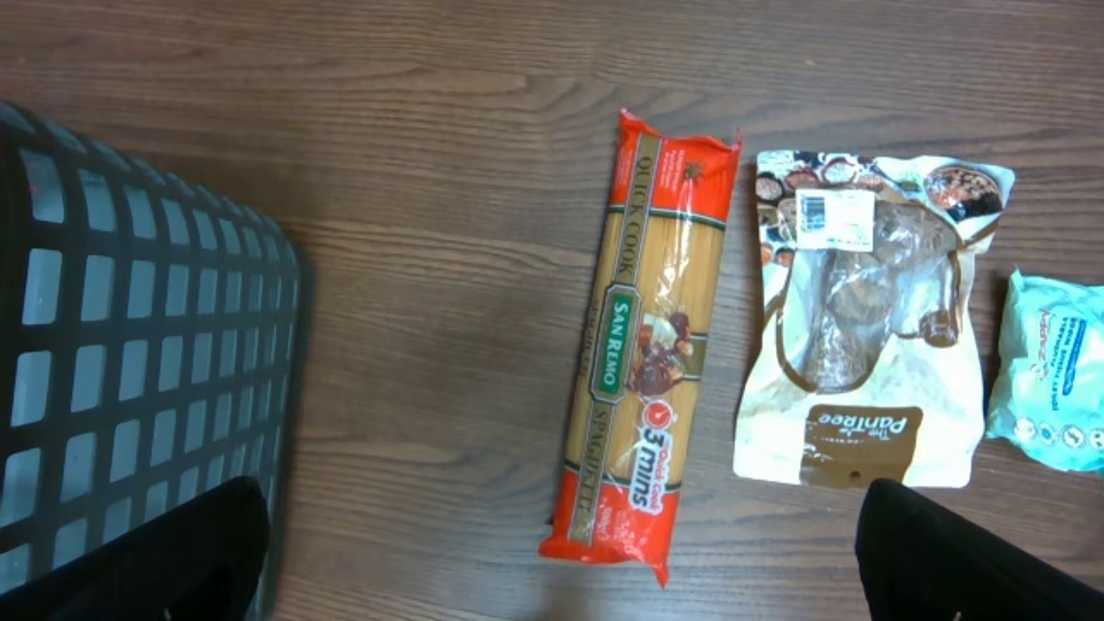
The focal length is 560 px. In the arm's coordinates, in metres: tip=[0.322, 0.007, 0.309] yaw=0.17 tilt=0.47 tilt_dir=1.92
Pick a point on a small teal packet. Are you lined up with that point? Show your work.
Small teal packet: pixel (1047, 388)
Going straight down, the gripper lands at: (591, 363)
Error right in the image ≈ 0.292 m
Error up in the image ≈ -0.012 m
Image right, in the arm's axes = (cos(yaw), sin(yaw)) = (cos(0.17), sin(0.17)) = (0.986, 0.169)
Image up, in the arm's axes = (-sin(yaw), cos(yaw)) = (-0.169, 0.986)
Move = error right × image right + error up × image up = 0.292 × (0.986, 0.169) + (-0.012) × (-0.169, 0.986) = (0.290, 0.038) m
Target = tip + move = (0.322, 0.007) + (0.290, 0.038) = (0.612, 0.045) m
Length of the move = √(0.290² + 0.038²) = 0.292 m
Lined up (within 0.02 m)? 0.292 ≥ 0.02, so no
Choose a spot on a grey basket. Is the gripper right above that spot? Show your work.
Grey basket: pixel (150, 276)
Going straight down, the gripper lands at: (591, 363)
Error right in the image ≈ -0.189 m
Error up in the image ≈ 0.047 m
Image right, in the arm's axes = (cos(yaw), sin(yaw)) = (cos(0.17), sin(0.17)) = (0.986, 0.169)
Image up, in the arm's axes = (-sin(yaw), cos(yaw)) = (-0.169, 0.986)
Move = error right × image right + error up × image up = -0.189 × (0.986, 0.169) + 0.047 × (-0.169, 0.986) = (-0.194, 0.014) m
Target = tip + move = (0.322, 0.007) + (-0.194, 0.014) = (0.128, 0.021) m
Length of the move = √((-0.194)² + 0.014²) = 0.195 m
Lined up (within 0.02 m)? 0.195 ≥ 0.02, so no
